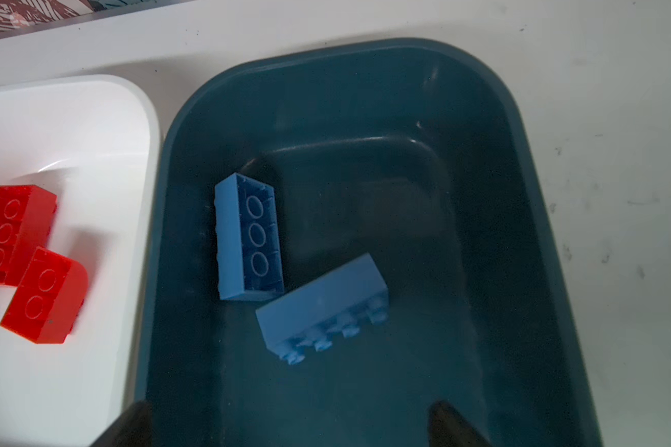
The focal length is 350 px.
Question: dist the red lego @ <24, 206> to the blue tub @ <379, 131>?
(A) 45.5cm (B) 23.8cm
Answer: (B)

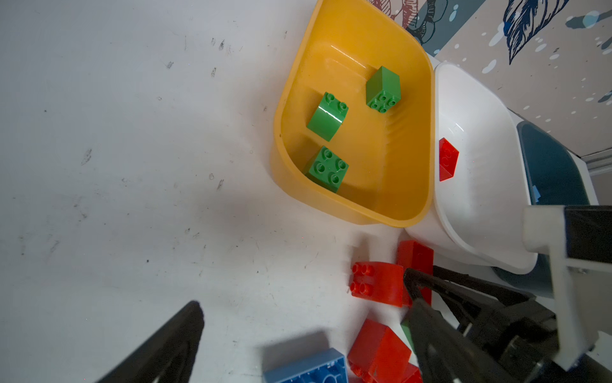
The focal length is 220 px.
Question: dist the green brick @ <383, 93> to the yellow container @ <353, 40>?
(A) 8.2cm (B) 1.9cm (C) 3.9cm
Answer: (A)

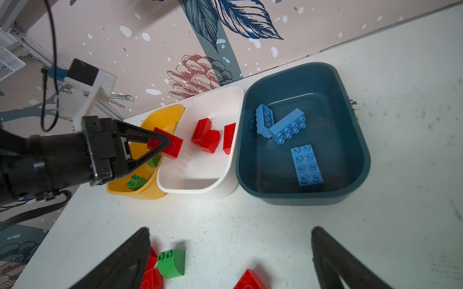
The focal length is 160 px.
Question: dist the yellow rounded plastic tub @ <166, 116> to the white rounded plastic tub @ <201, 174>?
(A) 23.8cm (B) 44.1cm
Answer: (A)

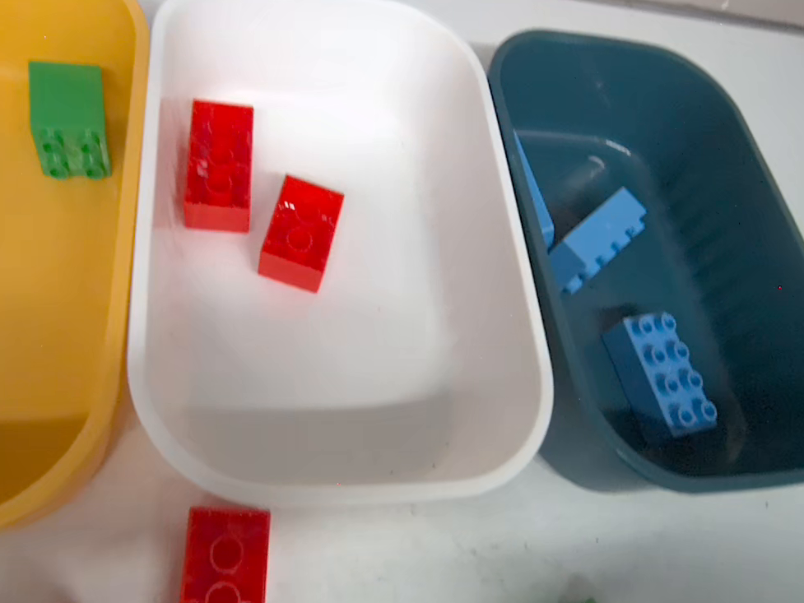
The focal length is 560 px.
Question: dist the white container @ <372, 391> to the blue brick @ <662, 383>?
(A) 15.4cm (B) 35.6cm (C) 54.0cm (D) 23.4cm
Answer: (A)

